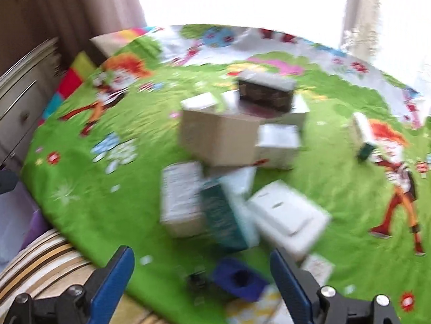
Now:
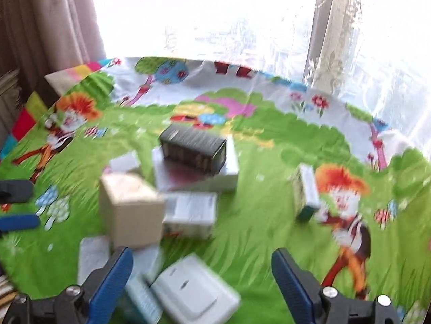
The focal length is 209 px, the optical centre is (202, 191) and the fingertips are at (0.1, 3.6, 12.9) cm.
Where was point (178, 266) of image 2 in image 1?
[267, 189]
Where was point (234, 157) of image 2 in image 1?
[301, 100]
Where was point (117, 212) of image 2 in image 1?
[222, 125]
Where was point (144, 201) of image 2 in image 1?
[244, 119]
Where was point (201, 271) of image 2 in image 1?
[289, 193]
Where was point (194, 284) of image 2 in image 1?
[286, 204]
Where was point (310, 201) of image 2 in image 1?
[368, 141]
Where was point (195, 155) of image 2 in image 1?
[272, 93]
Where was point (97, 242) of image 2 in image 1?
[184, 168]
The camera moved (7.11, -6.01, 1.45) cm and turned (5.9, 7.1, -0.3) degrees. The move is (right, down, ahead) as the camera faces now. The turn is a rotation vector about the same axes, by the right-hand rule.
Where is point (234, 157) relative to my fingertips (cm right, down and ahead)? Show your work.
In image 1: (301, 100)
Lens distortion: too large to triangulate
Depth by eye ≈ 28.8 cm
Right of the camera ≈ 4.5 cm
Down from the camera ≈ -4.9 cm
From the fingertips = (right, down, depth) - fingertips = (4.5, -4.9, 28.8) - (0.1, 3.6, 12.9) = (4.4, -8.5, 15.9) cm
Is that point where the fingertips would close? no
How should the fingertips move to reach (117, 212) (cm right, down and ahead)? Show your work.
In image 1: (222, 125)
Lens distortion: too large to triangulate
Depth by eye ≈ 17.1 cm
Right of the camera ≈ -7.5 cm
Down from the camera ≈ 1.8 cm
From the fingertips = (right, down, depth) - fingertips = (-7.5, 1.8, 17.1) - (0.1, 3.6, 12.9) = (-7.6, -1.8, 4.2) cm
Is that point where the fingertips would close? no
